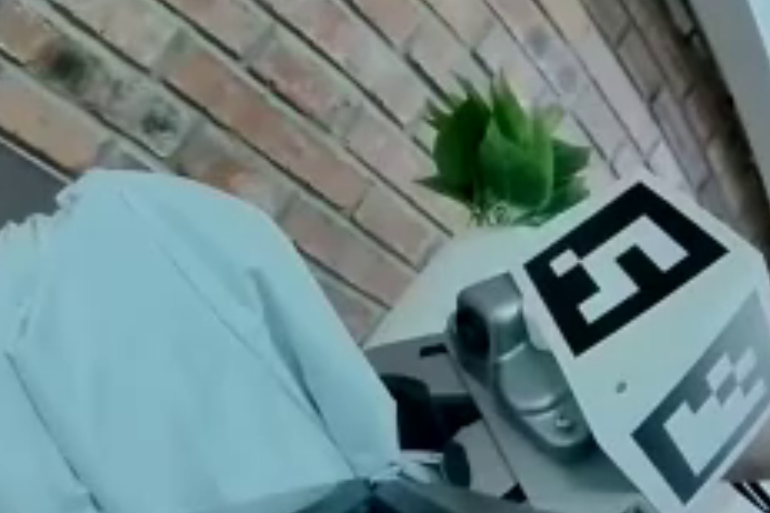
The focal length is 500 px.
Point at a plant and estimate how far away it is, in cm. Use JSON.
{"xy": [508, 151], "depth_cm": 33.9}
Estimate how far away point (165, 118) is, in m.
0.452
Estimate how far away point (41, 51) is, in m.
0.384
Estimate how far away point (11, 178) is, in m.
0.350
